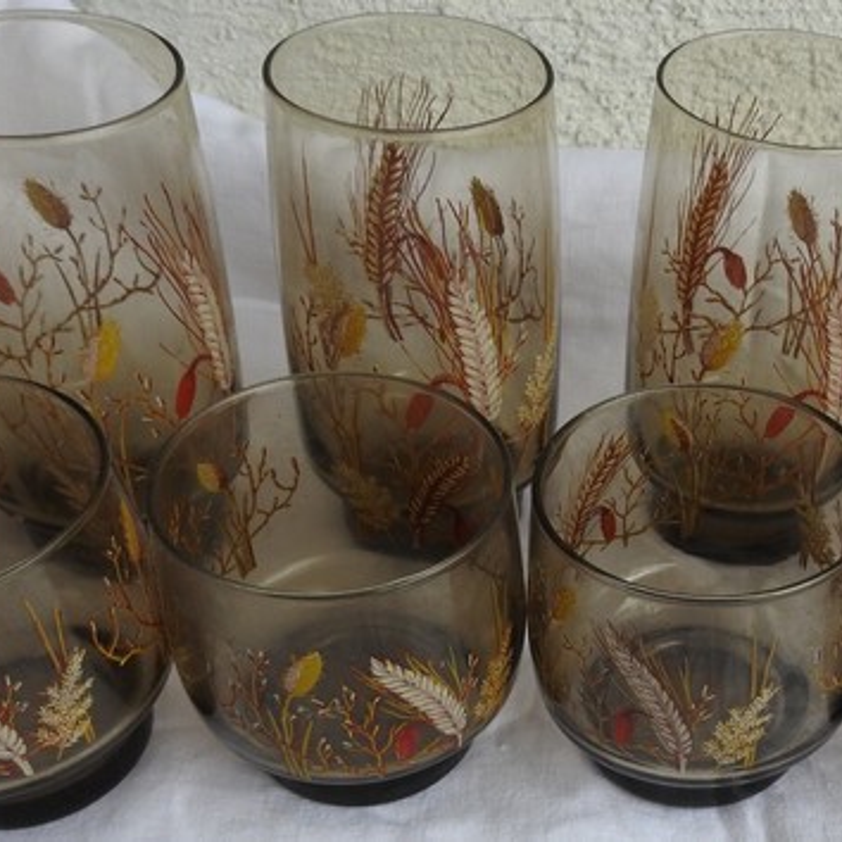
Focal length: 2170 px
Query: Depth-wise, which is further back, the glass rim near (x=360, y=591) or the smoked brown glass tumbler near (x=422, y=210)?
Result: smoked brown glass tumbler
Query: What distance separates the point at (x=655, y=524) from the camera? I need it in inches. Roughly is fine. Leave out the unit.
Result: 20
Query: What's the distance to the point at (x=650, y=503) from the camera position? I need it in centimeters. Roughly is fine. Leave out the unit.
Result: 50
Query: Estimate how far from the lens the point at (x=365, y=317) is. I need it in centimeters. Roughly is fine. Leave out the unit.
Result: 51
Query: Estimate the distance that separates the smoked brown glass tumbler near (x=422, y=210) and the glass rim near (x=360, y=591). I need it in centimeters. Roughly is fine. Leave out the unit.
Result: 11
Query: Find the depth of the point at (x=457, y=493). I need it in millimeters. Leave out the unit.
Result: 476
